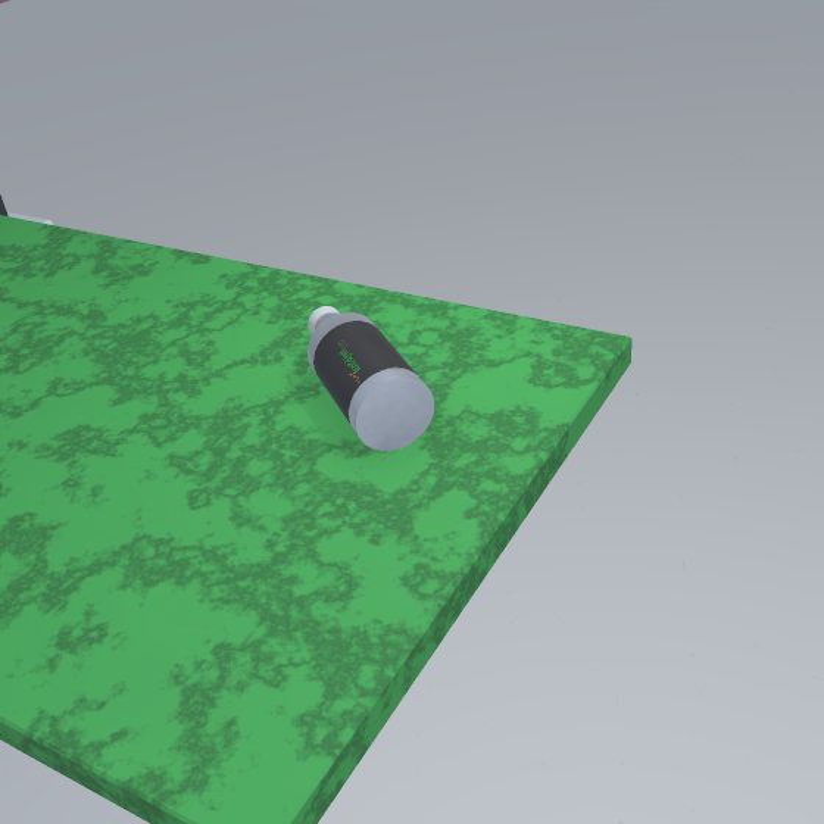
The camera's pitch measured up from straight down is 54 deg.
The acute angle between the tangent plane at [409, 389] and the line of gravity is 0 deg.
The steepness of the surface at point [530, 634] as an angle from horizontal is 0 deg.
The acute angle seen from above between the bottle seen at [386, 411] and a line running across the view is 66 deg.
